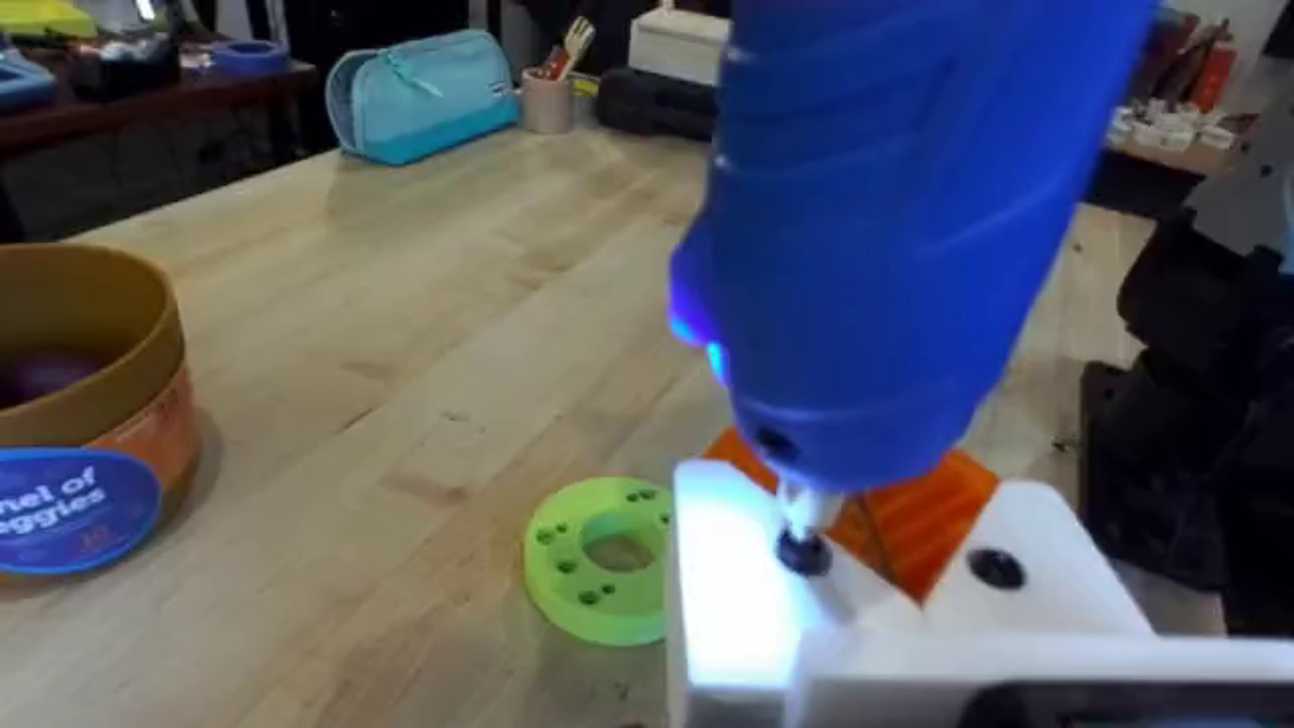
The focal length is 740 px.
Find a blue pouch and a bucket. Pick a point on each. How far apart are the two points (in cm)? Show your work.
Blue pouch: at (415, 96), depth ≈ 73.7 cm
Bucket: at (91, 437), depth ≈ 28.8 cm
Difference in the image plane ≈ 30.2 cm
Depth difference = 73.7 - 28.8 = 44.9 cm
Straight-line distance = √(difference in the image plane² + depth difference²) = √(30.2² + 44.9²) = 54.1 cm
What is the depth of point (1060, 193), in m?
0.10
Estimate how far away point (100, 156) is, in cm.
228.0
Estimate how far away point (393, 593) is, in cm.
32.9
